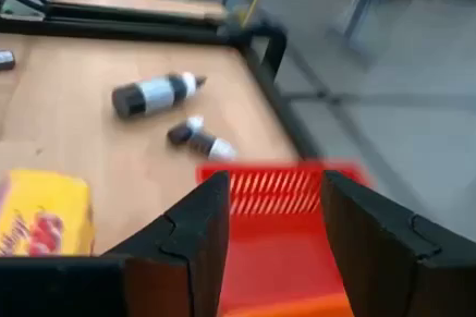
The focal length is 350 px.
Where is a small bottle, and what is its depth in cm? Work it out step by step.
Position in the image: (153, 95)
Edge pixels: (156, 78), (163, 108)
Apparent size = sqrt((163 - 156)**2 + (108 - 78)**2) = 31 px
Real size ~ 3.4 cm
Distance from the camera = focal length * real size / apparent size = 350 * 3.4 / 31 = 38.4 cm
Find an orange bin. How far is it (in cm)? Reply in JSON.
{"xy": [283, 283], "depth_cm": 27.4}
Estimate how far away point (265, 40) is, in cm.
60.3
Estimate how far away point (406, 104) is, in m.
2.374
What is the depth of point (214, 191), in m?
0.088
